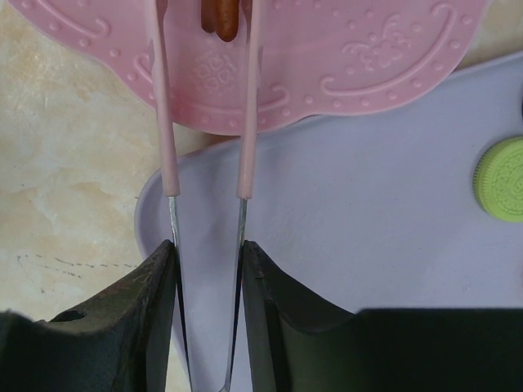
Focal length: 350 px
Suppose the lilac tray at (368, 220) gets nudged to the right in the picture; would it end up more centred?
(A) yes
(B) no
B
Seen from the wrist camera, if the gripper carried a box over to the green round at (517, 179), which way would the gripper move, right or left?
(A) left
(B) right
B
